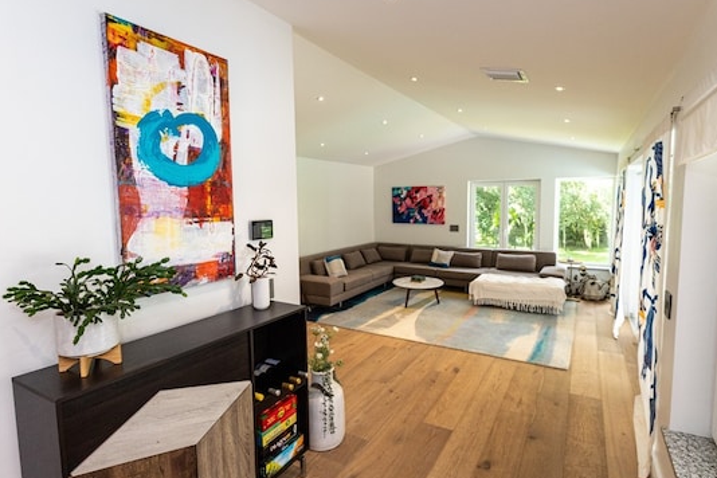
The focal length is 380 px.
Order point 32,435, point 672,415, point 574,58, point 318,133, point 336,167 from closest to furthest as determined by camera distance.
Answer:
1. point 32,435
2. point 672,415
3. point 574,58
4. point 318,133
5. point 336,167

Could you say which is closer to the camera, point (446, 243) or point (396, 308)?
point (396, 308)

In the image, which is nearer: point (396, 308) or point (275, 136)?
point (275, 136)

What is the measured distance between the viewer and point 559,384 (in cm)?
323

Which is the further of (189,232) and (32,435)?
(189,232)

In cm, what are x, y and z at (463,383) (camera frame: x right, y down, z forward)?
(94, 127, 331)

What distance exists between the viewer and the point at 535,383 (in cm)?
327

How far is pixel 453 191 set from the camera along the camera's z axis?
764cm

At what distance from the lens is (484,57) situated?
2.53 meters

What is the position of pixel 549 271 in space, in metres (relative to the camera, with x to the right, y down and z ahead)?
(3.15, 0.54, 6.06)

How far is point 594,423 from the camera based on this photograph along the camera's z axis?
2.65 m

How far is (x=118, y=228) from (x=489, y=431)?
2.54 metres

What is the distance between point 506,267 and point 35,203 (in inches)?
257

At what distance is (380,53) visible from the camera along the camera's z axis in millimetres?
2808

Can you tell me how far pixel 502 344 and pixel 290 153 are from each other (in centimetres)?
315

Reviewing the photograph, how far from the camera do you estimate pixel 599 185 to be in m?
6.37

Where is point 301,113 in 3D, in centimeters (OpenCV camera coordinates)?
(-64, -144, 442)

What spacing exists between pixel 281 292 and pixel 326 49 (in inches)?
72.4

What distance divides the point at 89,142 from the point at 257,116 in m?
0.93

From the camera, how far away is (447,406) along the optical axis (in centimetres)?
295

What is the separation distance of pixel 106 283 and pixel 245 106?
3.89ft

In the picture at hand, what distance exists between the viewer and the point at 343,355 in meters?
4.00

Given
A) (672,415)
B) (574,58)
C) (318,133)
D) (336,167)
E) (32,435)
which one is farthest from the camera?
(336,167)
